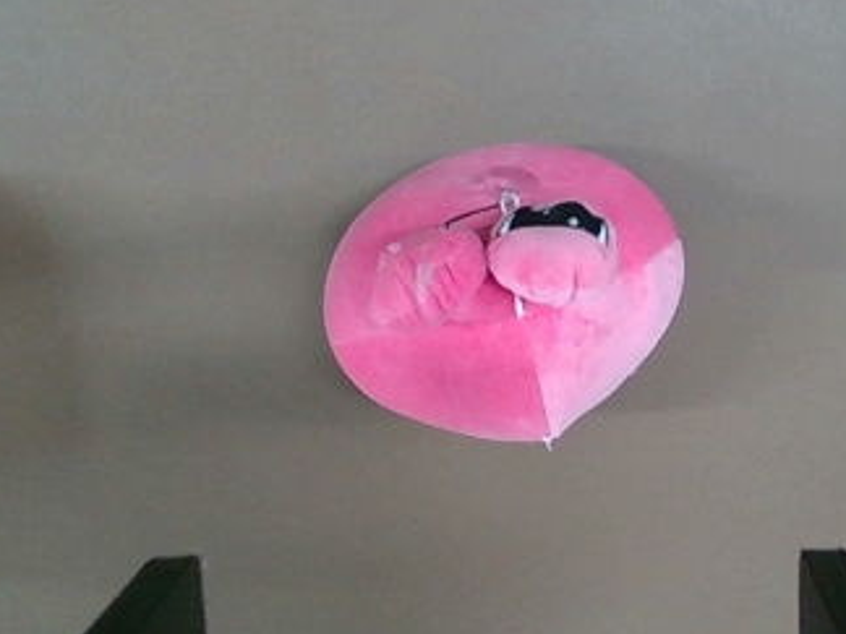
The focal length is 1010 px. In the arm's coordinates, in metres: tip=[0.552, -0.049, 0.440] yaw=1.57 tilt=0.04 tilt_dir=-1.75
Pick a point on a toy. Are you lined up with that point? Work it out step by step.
Toy: pixel (507, 288)
Going straight down, the gripper lands at: (563, 277)
Gap right in the image ≈ -0.026 m
Gap up in the image ≈ -0.008 m
Image right, in the arm's axes = (cos(yaw), sin(yaw)) = (cos(1.57), sin(1.57)) = (0.001, 1.000)
Image up, in the arm's axes = (-sin(yaw), cos(yaw)) = (-1.000, 0.001)
Move = gap right × image right + gap up × image up = -0.026 × (0.001, 1.000) + (-0.008) × (-1.000, 0.001) = (0.008, -0.026) m
Goal = tip + move = (0.552, -0.049) + (0.008, -0.026) = (0.560, -0.075) m
Distance to move = √(0.008² + (-0.026)²) = 0.027 m
Lined up (within 0.02 m)? 0.027 ≥ 0.02, so no
